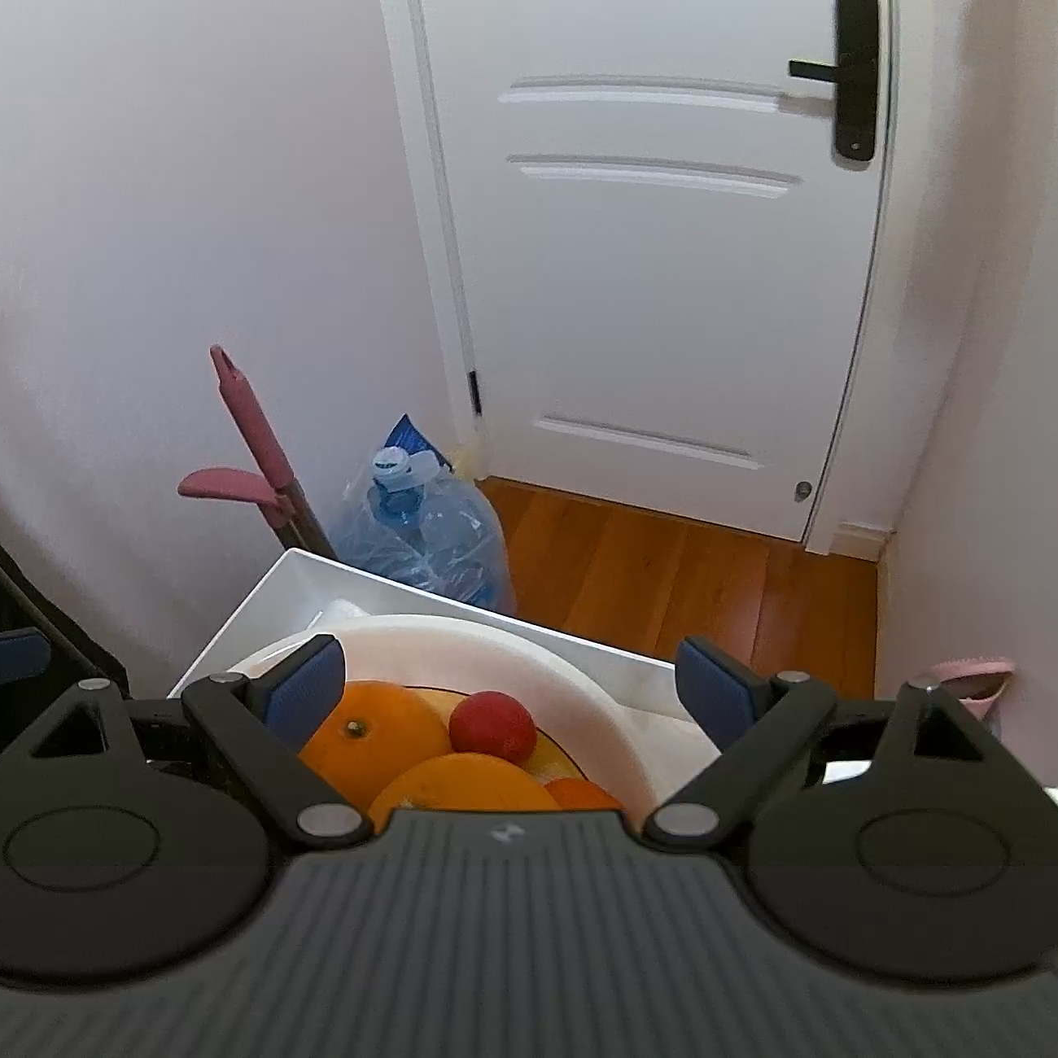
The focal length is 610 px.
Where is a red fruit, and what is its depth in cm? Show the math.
Position in the image: (494, 725)
Endpoints: (450, 716), (538, 734)
Apparent span = sqrt((538 - 450)^2 + (734 - 716)^2) = 90 px
True span ≈ 3.3 cm
Distance from the camera = focal length * true span / apparent span = 610 * 3.3 / 90 = 22.4 cm
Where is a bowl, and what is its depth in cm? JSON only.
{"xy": [579, 676], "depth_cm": 21.6}
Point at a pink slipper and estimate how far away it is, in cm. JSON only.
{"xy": [970, 680], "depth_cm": 47.8}
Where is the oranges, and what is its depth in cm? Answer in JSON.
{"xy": [376, 737], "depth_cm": 18.8}
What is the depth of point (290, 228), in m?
0.80
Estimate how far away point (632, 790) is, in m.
0.19
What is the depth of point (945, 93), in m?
0.55
